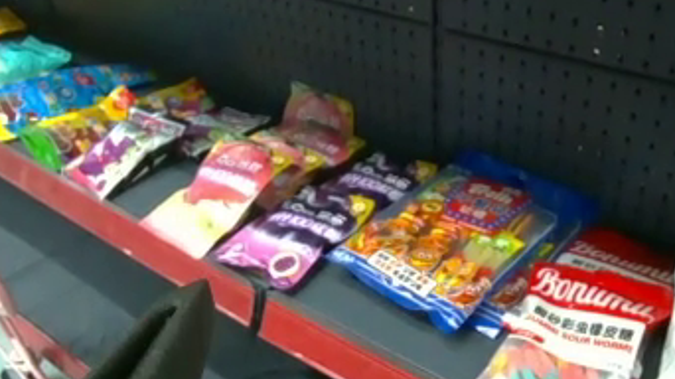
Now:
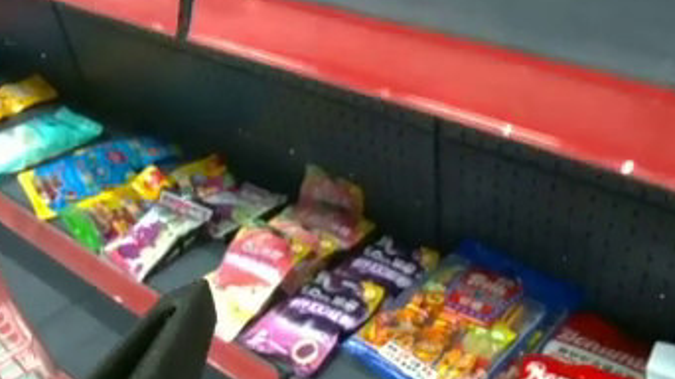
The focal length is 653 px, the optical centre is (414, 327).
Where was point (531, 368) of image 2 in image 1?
[543, 274]
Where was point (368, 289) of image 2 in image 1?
[357, 202]
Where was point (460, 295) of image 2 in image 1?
[461, 203]
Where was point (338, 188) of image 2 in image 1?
[326, 106]
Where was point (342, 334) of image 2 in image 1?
[327, 247]
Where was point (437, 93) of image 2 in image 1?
out of view
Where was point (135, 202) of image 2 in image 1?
[101, 122]
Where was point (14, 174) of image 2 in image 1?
out of view
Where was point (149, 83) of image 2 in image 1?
[121, 3]
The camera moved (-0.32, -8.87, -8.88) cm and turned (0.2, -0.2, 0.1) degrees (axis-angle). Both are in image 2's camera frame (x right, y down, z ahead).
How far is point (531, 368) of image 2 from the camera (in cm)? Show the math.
In image 1: (543, 274)
Lens distortion: small
Corrected for the turn = (543, 274) rotated by (-0.2, 0.2, -0.1) degrees = (545, 276)
Disparity in y = 276 - 368 = -92 px
Pixels from centre = 276 - 327 = -51 px
Depth = (focal length · move down - pixels from centre · move ahead) / disparity = (653 · (-8.87) - (-51) · (-8.88)) / (-92) = (-5792.11 - 452.88) / (-92) = -6244.99 / (-92) = 67.9 cm
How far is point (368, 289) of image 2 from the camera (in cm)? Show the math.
In image 1: (357, 202)
Lens distortion: small
Corrected for the turn = (357, 202) rotated by (-0.2, 0.2, -0.1) degrees = (359, 204)
Disparity in y = 204 - 289 = -85 px
Pixels from centre = 204 - 327 = -123 px
Depth = (focal length · move down - pixels from centre · move ahead) / disparity = (653 · (-8.87) - (-123) · (-8.88)) / (-85) = (-5792.11 - 1092.24) / (-85) = -6884.35 / (-85) = 81.0 cm
